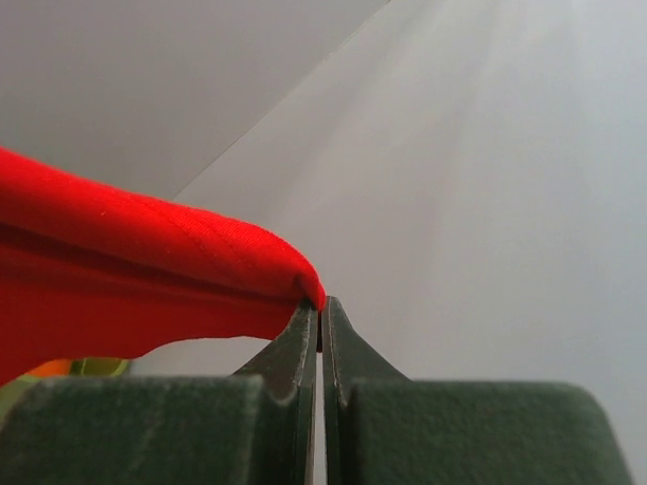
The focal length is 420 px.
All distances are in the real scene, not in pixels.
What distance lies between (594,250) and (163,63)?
1.816 feet

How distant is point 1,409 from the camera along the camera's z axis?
1.671ft

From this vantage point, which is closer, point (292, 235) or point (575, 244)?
point (575, 244)

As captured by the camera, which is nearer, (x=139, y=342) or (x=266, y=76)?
(x=139, y=342)

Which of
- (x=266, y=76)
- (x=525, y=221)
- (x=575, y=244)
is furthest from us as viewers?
(x=266, y=76)

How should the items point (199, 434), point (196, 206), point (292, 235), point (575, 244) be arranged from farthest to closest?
point (196, 206) → point (292, 235) → point (575, 244) → point (199, 434)

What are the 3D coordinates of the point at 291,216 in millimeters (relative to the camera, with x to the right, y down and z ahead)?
(-38, -31, 497)

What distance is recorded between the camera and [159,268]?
0.424 ft

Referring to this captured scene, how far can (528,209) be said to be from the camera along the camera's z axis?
0.308 metres

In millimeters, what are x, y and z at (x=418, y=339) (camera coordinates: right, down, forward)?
(73, 76, 321)

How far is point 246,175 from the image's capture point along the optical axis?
60.4 cm

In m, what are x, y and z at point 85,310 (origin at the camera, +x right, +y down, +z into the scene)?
(-0.081, 0.023, 0.140)

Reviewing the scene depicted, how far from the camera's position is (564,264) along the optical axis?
10.87 inches

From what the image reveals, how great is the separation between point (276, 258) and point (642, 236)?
24.6cm

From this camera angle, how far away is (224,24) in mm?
552

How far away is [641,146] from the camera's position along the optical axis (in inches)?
10.93

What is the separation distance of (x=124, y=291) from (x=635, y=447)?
264mm

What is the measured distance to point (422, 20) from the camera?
499 millimetres

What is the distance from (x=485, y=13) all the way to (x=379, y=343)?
1.179ft

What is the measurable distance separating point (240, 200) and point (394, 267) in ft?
0.984

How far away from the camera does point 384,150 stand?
0.439 m

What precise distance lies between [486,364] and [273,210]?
32.6 centimetres

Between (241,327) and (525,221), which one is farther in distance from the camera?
(525,221)
